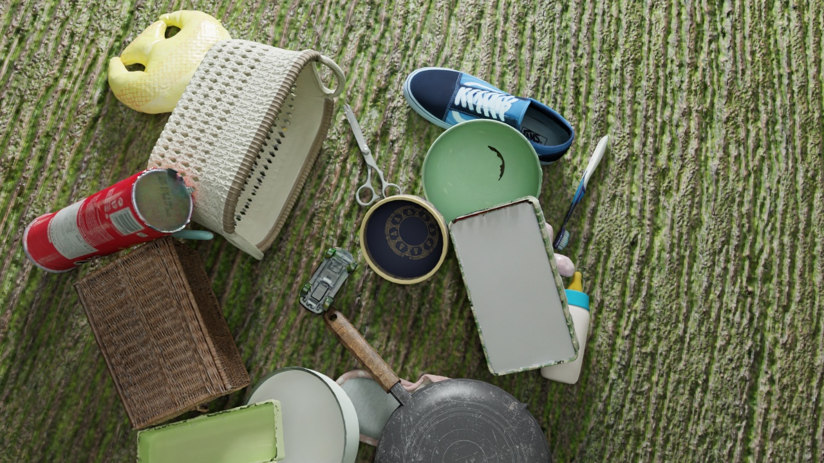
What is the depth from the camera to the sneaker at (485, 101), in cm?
79.1
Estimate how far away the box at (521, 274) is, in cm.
72.7
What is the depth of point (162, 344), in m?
0.62
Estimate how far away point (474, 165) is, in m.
0.73
